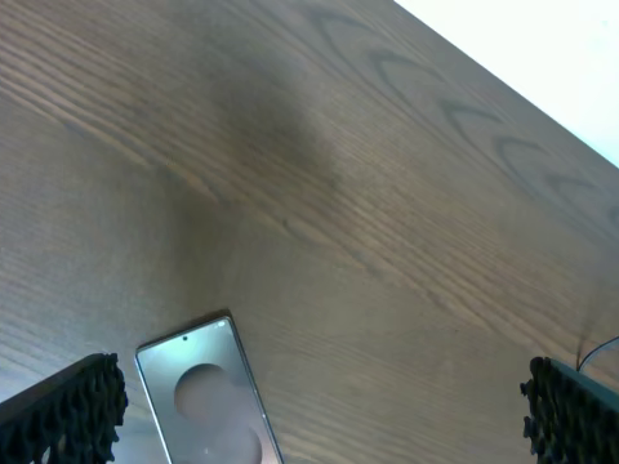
[request] Find the distance between the spot at (x=516, y=160) and the spot at (x=50, y=300). Report lengths in mm.
[reply] 552mm
[request] Depth to the spot at (x=516, y=160), please. Report lengths in mm.
[reply] 557mm
[request] Quick one: how much further out is the spot at (x=188, y=71) than the spot at (x=99, y=405), in mm?
[reply] 315mm
[request] Give me the direct distance from the spot at (x=48, y=407) to the spot at (x=188, y=71). Report lengths in mm.
[reply] 382mm
[request] Tell me how far into the scene the spot at (x=48, y=407) sits, measured from the camera. Report lengths in mm.
[reply] 74mm
